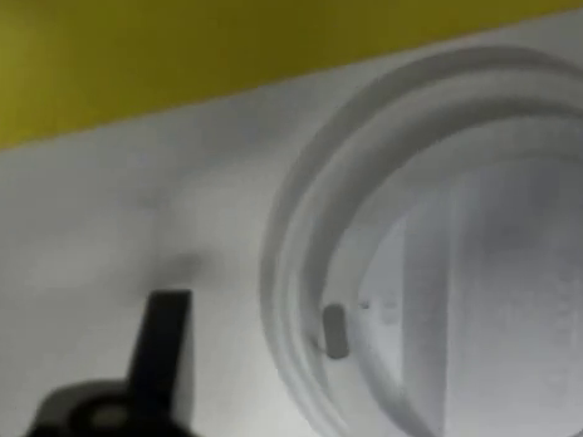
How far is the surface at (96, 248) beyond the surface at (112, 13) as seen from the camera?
2.1 inches.
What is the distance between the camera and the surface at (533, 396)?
Its depth is about 7.3 inches.
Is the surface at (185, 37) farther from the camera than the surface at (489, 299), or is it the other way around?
That's the surface at (489, 299).
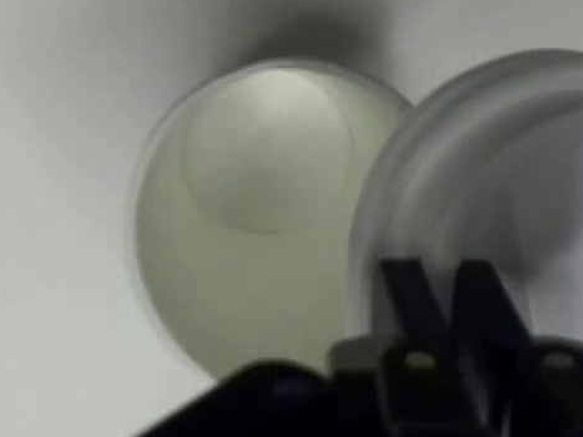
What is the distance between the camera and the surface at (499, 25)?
Its depth is about 12.9 inches.
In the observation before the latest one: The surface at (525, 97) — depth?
The surface at (525, 97) sits about 6.7 inches away.
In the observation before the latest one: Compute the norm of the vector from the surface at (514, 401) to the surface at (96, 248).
They're about 3.5 inches apart.
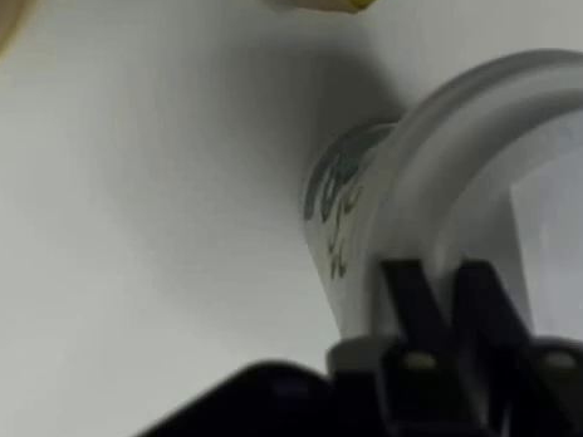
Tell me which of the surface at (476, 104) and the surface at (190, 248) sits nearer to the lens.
The surface at (476, 104) is nearer.
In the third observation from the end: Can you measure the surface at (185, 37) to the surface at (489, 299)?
roughly 3.3 inches
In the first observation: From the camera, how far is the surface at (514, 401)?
7.3 inches, roughly.
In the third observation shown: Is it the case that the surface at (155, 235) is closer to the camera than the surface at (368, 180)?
nope
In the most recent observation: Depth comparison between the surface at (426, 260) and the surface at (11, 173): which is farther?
It's the surface at (11, 173).
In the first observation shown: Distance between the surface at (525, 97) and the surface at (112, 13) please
approx 3.3 inches
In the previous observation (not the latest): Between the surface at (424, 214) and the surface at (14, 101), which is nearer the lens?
It looks like the surface at (424, 214) is nearer.
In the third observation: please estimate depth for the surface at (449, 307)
About 6.5 inches from the camera.
